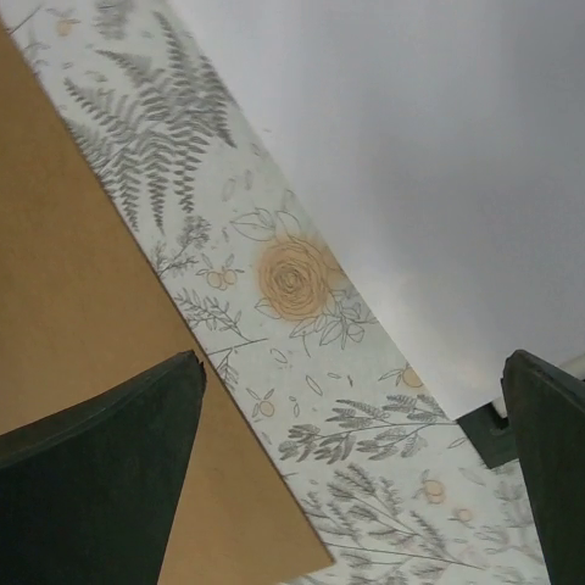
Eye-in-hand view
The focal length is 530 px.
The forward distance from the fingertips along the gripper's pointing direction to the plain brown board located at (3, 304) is 14.0 centimeters.
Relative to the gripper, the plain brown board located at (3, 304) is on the left.
